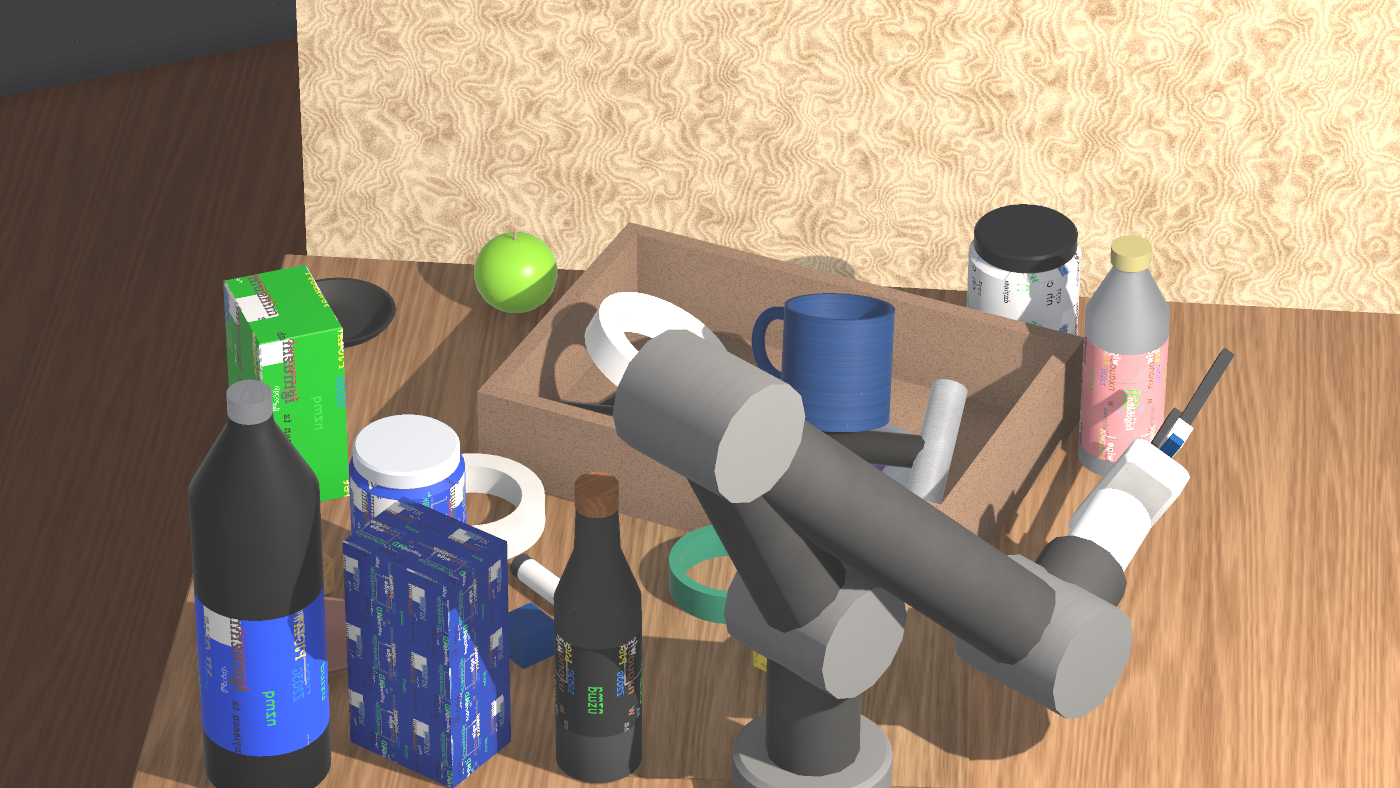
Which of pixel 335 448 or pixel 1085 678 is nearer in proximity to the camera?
pixel 1085 678

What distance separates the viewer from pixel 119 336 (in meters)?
5.91

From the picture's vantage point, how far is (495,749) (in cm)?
379.6

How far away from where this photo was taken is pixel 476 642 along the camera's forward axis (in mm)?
3725

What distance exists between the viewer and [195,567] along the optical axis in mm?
3675

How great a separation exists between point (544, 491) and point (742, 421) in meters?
0.63

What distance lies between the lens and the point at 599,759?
3759 mm

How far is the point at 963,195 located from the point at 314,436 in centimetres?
67.8

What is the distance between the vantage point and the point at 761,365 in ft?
13.38

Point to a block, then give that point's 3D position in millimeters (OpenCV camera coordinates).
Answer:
(530, 635), at (-120, 171, 3868)

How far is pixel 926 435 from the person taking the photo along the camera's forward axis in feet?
13.13

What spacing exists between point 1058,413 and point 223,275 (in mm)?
2089

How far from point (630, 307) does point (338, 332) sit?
0.796ft

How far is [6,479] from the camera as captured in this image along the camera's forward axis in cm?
568.5

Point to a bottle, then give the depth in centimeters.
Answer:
(259, 603), 365.9 centimeters

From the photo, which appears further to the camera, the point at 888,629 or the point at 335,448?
the point at 335,448

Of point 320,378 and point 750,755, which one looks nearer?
point 750,755

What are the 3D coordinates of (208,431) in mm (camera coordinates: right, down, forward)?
(-519, 40, 5759)

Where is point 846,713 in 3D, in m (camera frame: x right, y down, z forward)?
(0.099, 0.217, 3.702)
